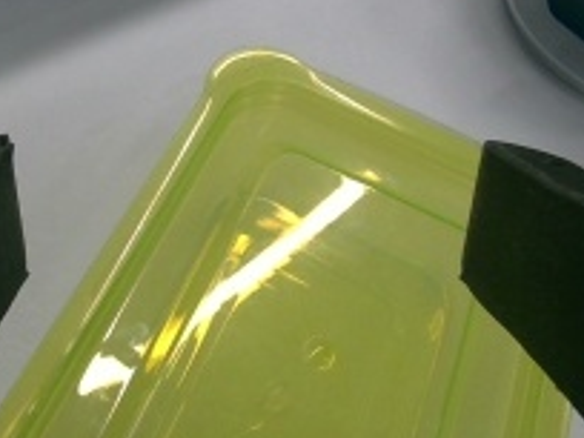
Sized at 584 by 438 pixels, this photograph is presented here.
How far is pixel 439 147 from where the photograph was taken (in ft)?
0.80

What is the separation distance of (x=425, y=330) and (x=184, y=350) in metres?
0.08

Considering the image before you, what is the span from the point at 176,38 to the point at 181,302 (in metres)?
0.11

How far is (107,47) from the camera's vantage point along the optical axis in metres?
0.23

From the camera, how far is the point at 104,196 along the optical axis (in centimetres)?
20.3

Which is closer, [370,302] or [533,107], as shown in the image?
[370,302]

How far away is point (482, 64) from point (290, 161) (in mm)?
103

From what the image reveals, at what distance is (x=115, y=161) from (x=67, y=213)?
26 millimetres

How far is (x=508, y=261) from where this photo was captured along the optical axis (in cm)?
10.2

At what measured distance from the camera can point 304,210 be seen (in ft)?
0.72

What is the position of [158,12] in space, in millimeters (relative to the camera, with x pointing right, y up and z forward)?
(-55, 84, 246)

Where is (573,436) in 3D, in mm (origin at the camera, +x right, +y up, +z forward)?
(84, -66, 204)

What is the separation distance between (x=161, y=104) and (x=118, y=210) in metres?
0.05

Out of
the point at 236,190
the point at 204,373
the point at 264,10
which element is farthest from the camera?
the point at 264,10

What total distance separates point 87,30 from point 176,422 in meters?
0.15

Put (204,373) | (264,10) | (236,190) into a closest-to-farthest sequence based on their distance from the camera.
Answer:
(204,373) < (236,190) < (264,10)

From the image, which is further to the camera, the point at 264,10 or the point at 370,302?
the point at 264,10

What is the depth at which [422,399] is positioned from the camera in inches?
7.76

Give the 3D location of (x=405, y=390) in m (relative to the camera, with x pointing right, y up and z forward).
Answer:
(0.033, -0.052, 0.197)

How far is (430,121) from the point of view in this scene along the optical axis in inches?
9.86

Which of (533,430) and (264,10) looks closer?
(533,430)

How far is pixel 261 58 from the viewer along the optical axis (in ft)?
0.81

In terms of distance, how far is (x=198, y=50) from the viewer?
0.794 feet
